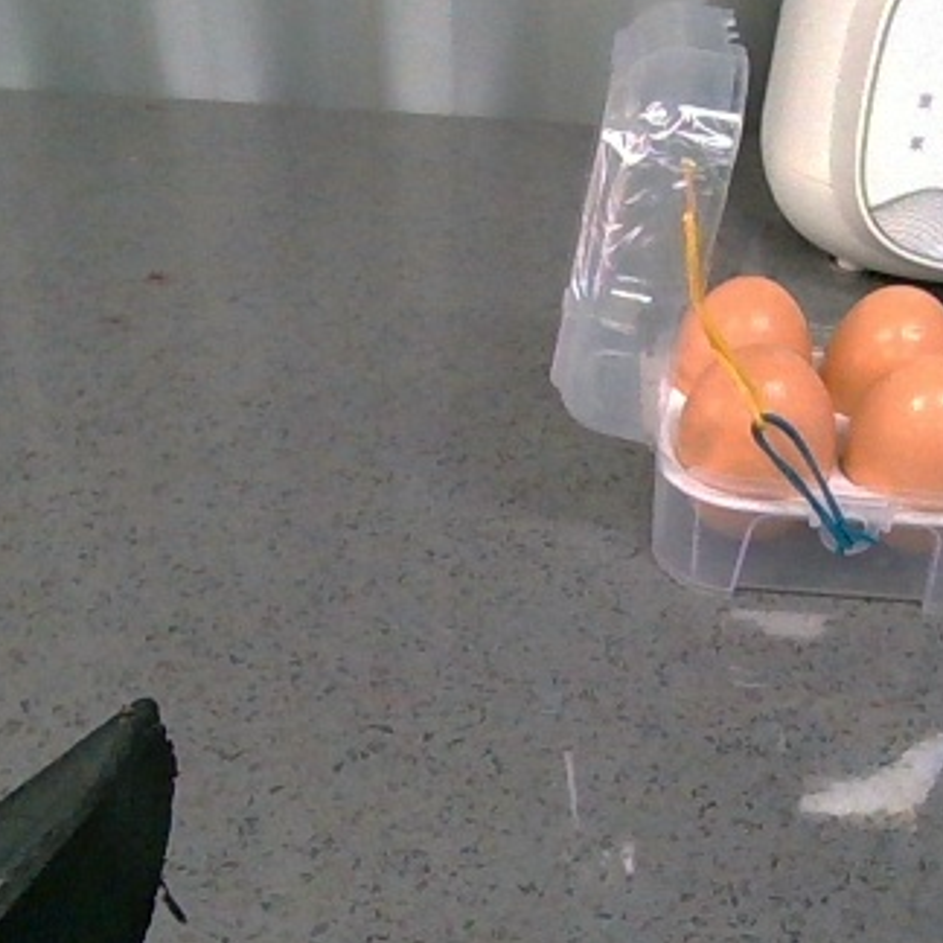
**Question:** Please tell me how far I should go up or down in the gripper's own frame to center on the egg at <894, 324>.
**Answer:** down by 5.5 centimeters

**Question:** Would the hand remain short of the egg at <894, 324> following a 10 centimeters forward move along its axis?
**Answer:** yes

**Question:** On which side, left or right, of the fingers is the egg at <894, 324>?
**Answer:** right

